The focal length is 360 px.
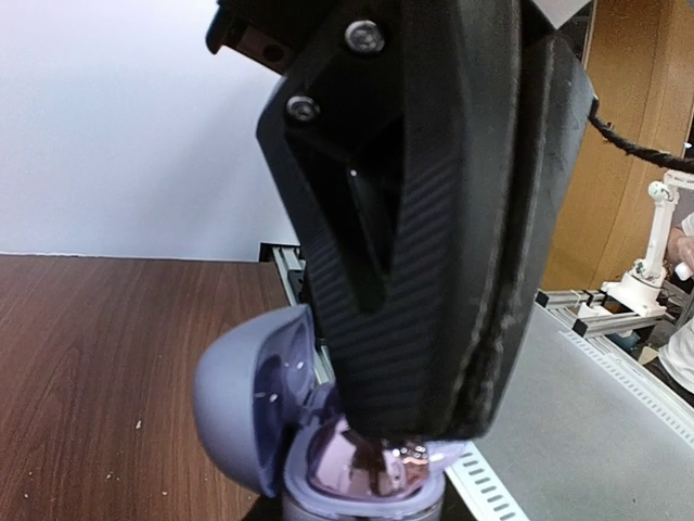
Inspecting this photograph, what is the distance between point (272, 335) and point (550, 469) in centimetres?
36.4

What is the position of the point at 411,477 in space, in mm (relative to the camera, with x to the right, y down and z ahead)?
(11, 39, 62)

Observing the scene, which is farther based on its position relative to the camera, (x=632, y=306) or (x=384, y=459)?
(x=632, y=306)

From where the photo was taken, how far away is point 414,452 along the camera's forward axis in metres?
0.063

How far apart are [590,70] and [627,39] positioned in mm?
422

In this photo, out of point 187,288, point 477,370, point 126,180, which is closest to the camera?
point 477,370

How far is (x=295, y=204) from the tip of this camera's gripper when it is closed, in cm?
7.1

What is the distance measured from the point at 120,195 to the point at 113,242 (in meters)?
0.090

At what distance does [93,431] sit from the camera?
243 mm

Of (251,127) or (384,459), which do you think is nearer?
(384,459)

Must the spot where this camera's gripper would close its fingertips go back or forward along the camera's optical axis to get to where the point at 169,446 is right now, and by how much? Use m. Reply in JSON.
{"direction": "forward", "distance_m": 0.166}

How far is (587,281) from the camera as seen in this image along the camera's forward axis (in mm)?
2415

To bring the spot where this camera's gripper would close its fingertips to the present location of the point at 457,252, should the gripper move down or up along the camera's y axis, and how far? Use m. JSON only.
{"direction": "up", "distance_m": 0.055}

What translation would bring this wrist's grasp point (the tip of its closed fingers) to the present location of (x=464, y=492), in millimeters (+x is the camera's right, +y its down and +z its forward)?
(94, 141, 179)

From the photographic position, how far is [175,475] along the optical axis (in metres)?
0.235

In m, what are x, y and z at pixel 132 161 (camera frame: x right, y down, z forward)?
(-0.383, -0.189, 0.527)

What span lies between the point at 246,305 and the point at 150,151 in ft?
1.054

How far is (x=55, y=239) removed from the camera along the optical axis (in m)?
0.523

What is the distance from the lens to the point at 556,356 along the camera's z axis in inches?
20.03

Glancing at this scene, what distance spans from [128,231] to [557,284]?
294.1 cm

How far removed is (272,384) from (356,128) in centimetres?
5.7

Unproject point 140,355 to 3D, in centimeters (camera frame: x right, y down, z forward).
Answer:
(-24.0, 9.3, 35.0)

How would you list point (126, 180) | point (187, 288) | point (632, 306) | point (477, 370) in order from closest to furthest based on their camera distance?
point (477, 370), point (187, 288), point (126, 180), point (632, 306)

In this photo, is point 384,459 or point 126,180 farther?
point 126,180

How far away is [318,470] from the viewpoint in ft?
0.209

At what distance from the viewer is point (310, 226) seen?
0.063 metres

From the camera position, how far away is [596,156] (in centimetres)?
227.6
